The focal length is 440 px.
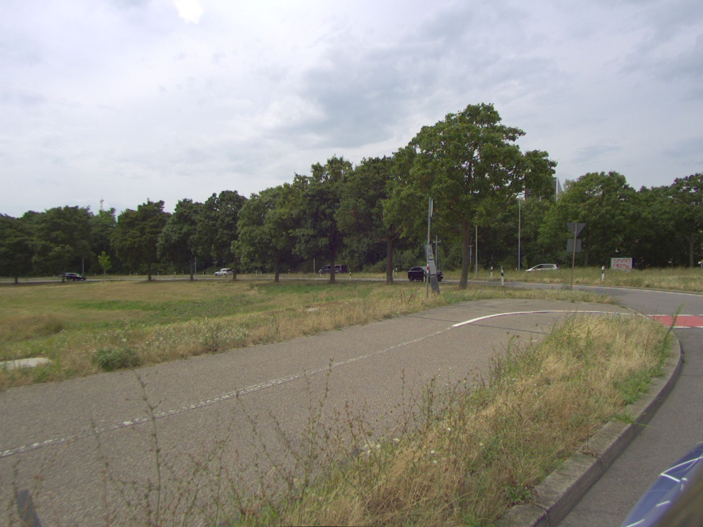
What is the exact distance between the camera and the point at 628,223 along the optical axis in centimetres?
5649

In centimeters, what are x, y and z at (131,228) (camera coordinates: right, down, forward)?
(-3943, -601, 7583)

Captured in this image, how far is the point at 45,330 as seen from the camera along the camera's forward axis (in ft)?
109

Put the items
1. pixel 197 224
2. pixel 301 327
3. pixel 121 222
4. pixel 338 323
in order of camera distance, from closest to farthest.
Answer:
pixel 301 327 < pixel 338 323 < pixel 197 224 < pixel 121 222

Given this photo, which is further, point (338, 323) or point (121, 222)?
point (121, 222)

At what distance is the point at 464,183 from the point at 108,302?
4461cm

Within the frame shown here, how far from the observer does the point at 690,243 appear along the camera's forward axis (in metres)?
61.9

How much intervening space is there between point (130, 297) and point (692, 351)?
57.6 m

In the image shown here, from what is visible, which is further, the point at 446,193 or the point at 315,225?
the point at 315,225

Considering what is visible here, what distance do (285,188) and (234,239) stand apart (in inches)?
507

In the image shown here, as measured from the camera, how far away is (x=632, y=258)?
55.3 m

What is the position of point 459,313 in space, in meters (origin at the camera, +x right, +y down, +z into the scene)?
(2.76, 1.23, 11.44)

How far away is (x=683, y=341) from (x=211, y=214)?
61120 millimetres

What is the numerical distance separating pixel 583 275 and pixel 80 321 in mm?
42246

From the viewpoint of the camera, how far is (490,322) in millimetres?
9966

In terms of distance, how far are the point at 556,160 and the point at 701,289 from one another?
941 cm

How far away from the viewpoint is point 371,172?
3610 cm

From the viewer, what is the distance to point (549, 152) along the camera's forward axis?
24775mm

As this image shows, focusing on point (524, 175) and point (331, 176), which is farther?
point (331, 176)

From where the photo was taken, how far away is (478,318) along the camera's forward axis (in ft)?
34.7

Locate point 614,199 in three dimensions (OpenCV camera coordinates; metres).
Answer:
(31.39, -7.43, 54.30)

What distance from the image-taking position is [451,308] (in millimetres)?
12528

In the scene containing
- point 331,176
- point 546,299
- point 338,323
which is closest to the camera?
point 338,323
